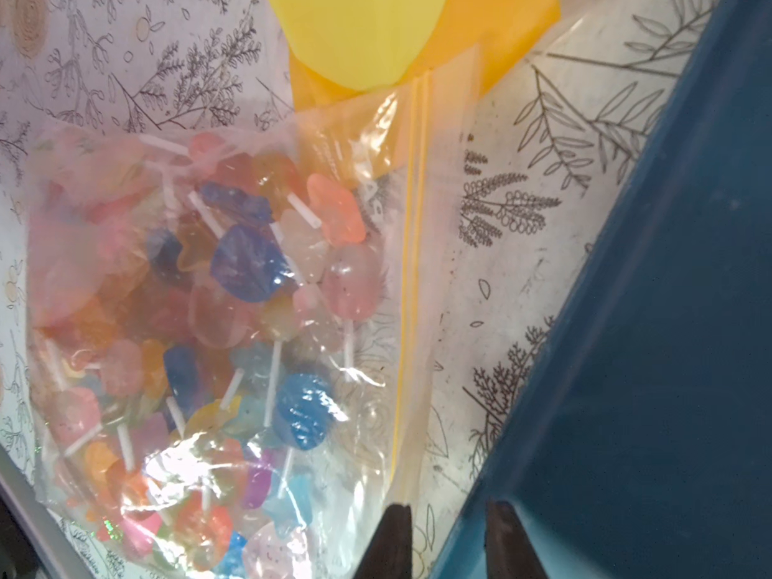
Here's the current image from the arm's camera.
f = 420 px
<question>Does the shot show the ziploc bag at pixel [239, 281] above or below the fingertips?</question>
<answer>above</answer>
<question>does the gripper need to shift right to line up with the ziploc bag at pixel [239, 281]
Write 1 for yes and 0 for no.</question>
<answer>0</answer>
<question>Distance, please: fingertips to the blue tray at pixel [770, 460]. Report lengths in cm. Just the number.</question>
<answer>7.1</answer>
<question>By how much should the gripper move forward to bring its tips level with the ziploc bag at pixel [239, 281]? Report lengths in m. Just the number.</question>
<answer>0.060</answer>
